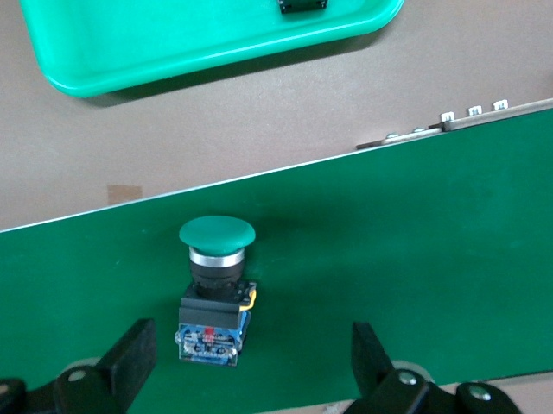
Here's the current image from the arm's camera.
### Would the green tray seen at 173,53 have to move leftward in the picture to reach its centre?
no

### To remove the part of the green tray seen at 173,53 from the shot by discarding one half, right or left, which half goes?
left

